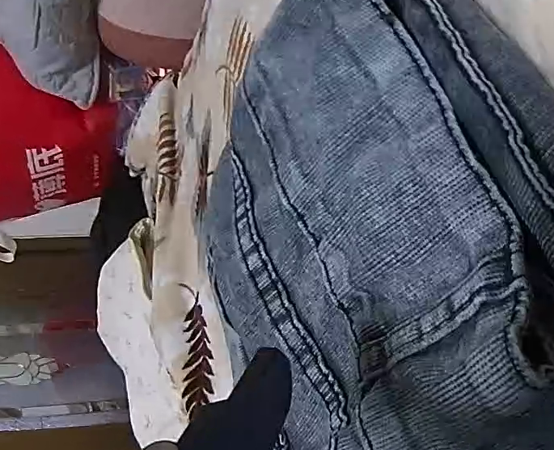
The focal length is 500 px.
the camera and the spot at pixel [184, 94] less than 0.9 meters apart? Yep
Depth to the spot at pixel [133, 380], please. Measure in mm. About 809 millimeters
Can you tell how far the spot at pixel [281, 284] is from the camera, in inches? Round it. About 7 inches
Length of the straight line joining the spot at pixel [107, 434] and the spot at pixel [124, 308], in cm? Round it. About 64 centimeters
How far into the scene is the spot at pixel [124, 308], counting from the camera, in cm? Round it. About 81 centimeters
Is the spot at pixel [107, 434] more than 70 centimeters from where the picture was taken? Yep
